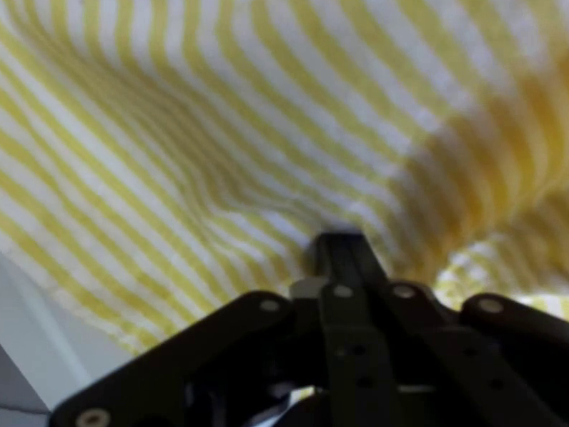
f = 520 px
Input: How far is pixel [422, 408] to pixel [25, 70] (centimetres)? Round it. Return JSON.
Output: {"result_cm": 14}
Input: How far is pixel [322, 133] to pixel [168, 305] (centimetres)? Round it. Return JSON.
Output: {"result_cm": 9}
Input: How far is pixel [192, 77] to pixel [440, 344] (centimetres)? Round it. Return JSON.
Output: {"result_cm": 9}
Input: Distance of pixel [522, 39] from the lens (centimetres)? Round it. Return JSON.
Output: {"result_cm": 13}
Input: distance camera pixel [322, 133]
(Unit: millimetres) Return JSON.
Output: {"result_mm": 146}
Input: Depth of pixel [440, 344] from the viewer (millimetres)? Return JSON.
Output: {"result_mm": 102}
